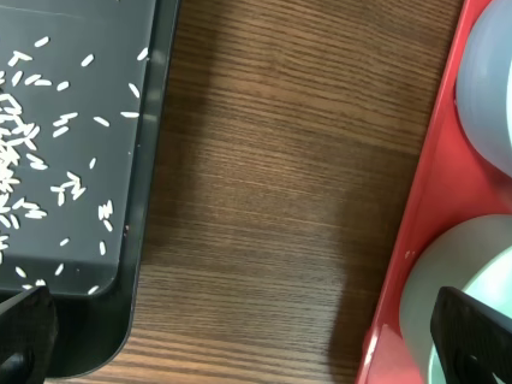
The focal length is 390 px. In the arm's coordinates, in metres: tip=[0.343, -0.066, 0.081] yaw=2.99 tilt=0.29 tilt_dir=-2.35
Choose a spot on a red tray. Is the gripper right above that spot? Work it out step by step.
Red tray: at (460, 190)
Where the gripper would land: (211, 197)
Offset right in the image: about 0.133 m
Offset up in the image: about -0.001 m
Image right, in the arm's axes = (cos(yaw), sin(yaw)) = (cos(2.99), sin(2.99)) = (-0.989, 0.151)
Image up, in the arm's axes = (-sin(yaw), cos(yaw)) = (-0.151, -0.989)
Move = offset right * image right + offset up * image up = 0.133 * (-0.989, 0.151) + (-0.001) * (-0.151, -0.989) = (-0.131, 0.021) m
Target = tip + move = (0.343, -0.066) + (-0.131, 0.021) = (0.212, -0.045) m
Distance to move = sqrt((-0.131)^2 + 0.021^2) = 0.133 m
Lined up (within 0.02 m)? 0.133 >= 0.02, so no
